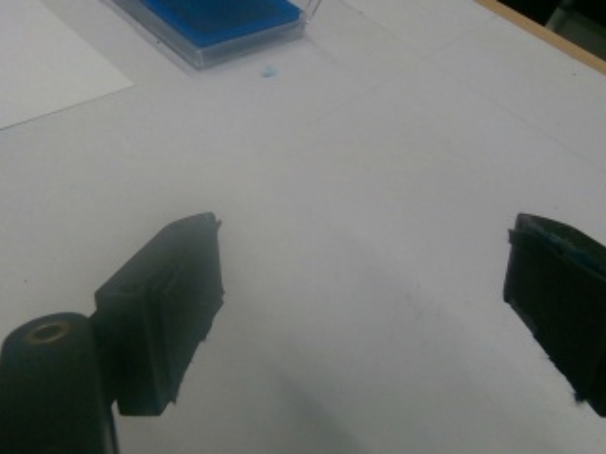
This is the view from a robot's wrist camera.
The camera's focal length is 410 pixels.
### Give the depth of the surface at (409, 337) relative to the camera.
15.9 cm

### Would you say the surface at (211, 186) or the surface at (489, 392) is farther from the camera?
The surface at (211, 186)

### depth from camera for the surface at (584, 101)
31.0 cm

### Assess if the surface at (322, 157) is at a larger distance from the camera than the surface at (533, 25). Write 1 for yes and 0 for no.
0

